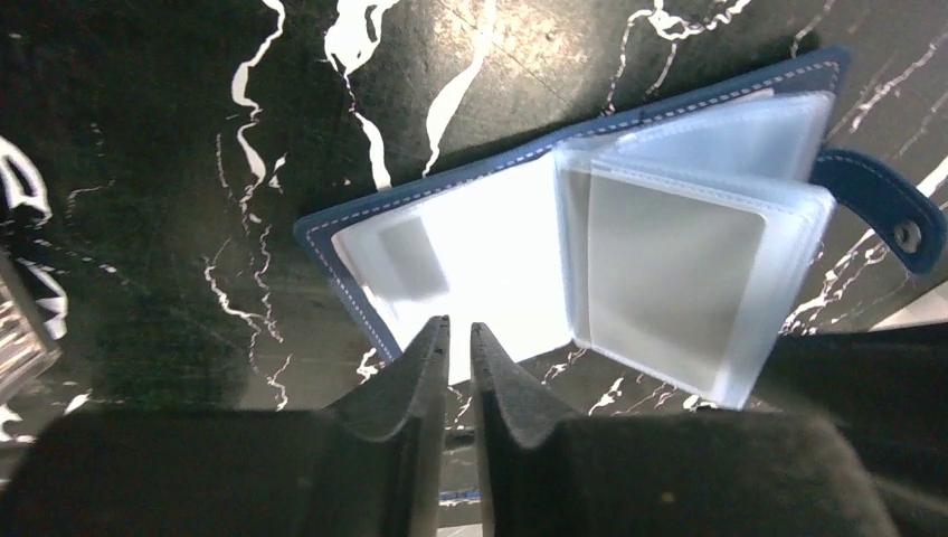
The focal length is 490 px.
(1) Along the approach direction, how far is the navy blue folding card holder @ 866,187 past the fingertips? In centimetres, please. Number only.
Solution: 3.6
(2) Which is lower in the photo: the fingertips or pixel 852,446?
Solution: pixel 852,446
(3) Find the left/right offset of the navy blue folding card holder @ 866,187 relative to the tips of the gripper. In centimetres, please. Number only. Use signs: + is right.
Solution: 13.0
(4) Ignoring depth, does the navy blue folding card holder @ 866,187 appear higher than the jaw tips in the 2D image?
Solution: yes
